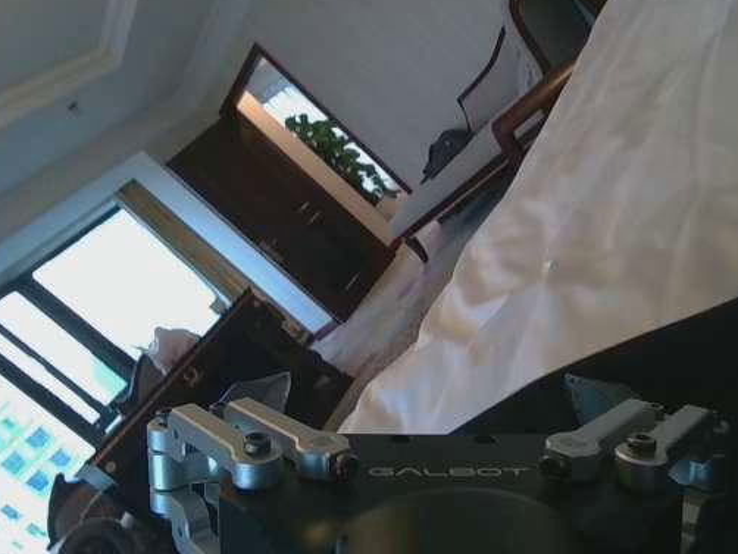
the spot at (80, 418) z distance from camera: 455 centimeters
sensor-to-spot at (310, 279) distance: 502 centimeters
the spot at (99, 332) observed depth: 479 centimeters
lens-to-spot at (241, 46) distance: 459 centimeters
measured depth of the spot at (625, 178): 46 centimeters
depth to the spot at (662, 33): 69 centimeters
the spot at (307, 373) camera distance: 350 centimeters
